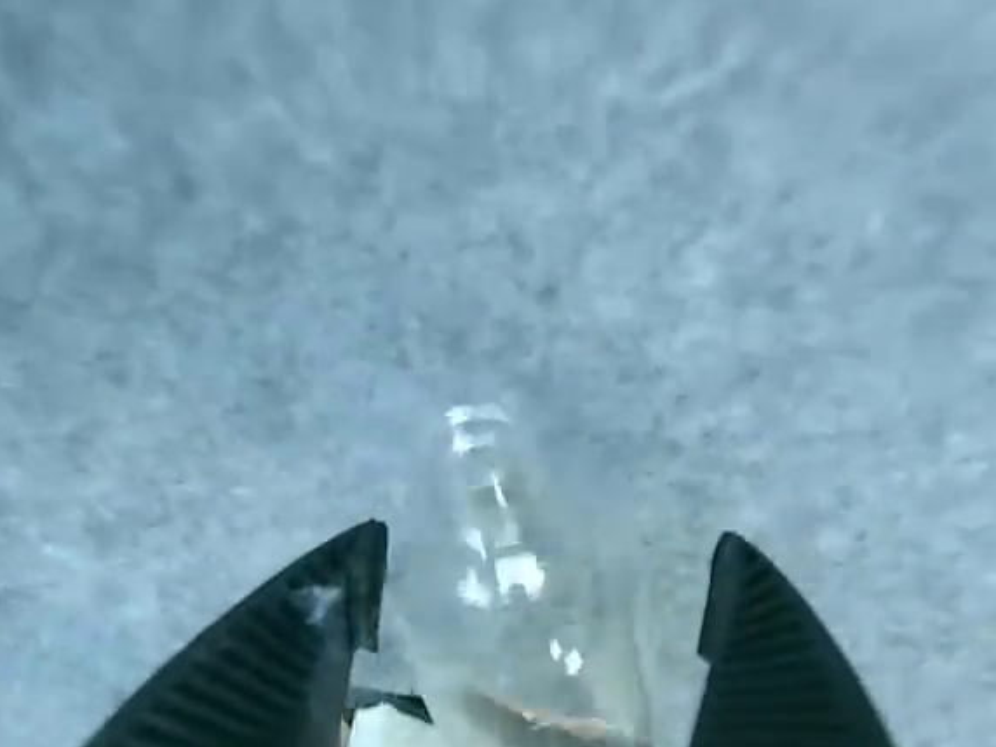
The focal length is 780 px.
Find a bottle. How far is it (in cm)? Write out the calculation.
Position in the image: (505, 629)
Edge pixels: (408, 639), (612, 602)
Apparent size = √((612 − 408)² + (639 − 602)²) = 207 px
Actual size ≈ 4.6 cm
Depth = focal length × actual size / apparent size = 780 × 4.6 / 207 = 17.3 cm
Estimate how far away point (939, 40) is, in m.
0.096
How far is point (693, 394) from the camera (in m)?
0.130
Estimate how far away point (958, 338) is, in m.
0.119
